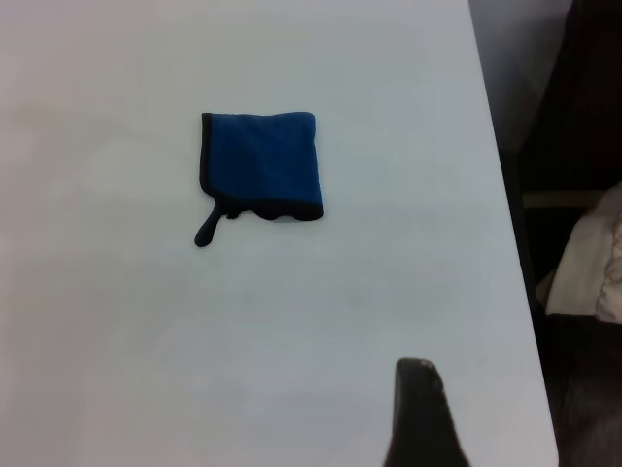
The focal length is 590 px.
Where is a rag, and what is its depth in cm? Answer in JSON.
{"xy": [259, 165], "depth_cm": 56.3}
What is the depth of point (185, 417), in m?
0.456
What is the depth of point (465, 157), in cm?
58.2
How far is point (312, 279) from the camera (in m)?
0.515
